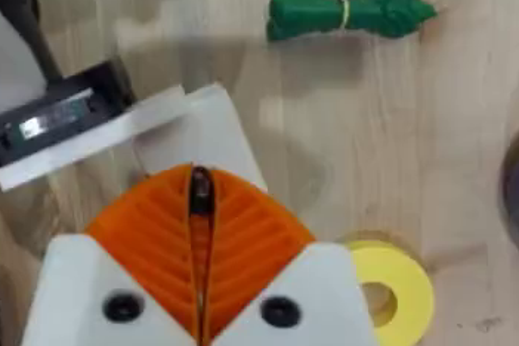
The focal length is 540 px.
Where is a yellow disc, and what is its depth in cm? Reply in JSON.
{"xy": [388, 269], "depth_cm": 37.9}
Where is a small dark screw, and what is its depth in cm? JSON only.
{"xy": [278, 308], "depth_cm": 14.3}
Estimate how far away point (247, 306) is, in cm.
14.2
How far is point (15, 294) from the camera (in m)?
0.407
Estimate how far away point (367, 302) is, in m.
0.399
